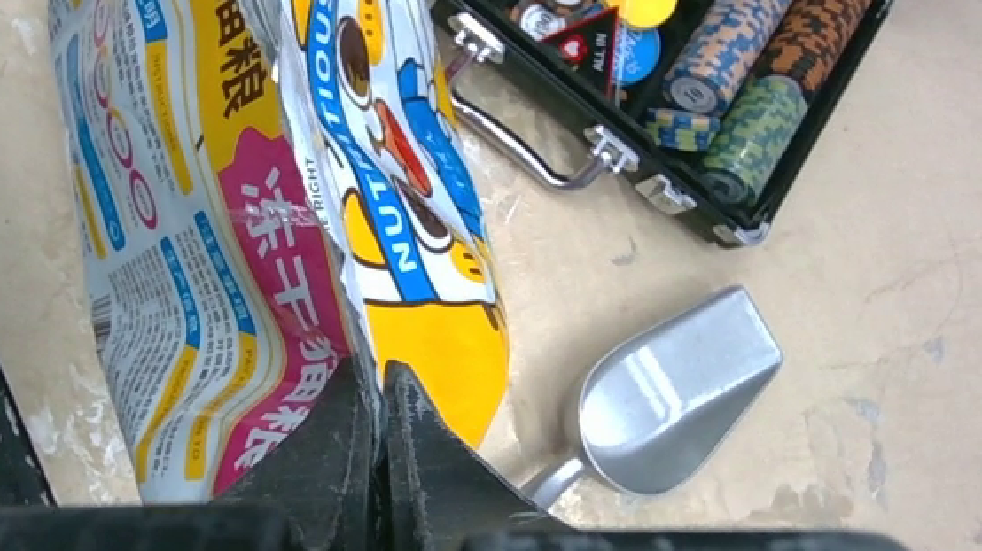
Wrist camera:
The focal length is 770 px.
| sideways offset of the metal scoop from fingertips | right 160 millimetres |
| end effector tip to the bag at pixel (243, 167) distance | 63 millimetres |
| approach-axis distance from fingertips to the metal scoop | 170 millimetres |
